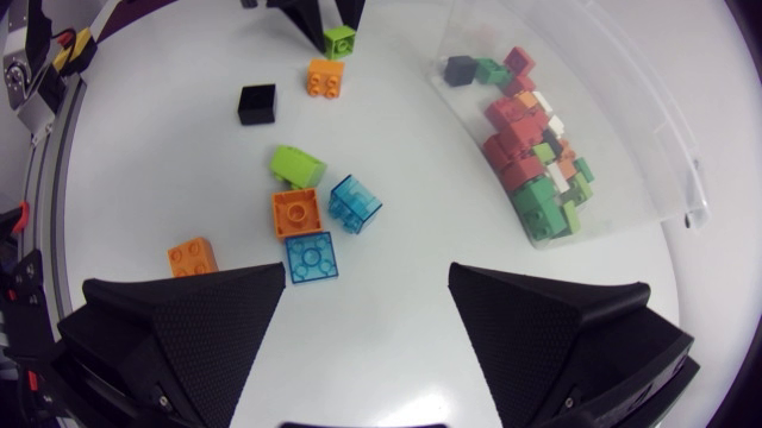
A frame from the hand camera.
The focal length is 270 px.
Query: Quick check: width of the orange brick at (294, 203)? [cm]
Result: 3.2cm
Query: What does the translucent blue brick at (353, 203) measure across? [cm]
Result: 3.3cm
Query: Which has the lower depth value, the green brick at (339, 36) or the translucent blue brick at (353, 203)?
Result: the translucent blue brick
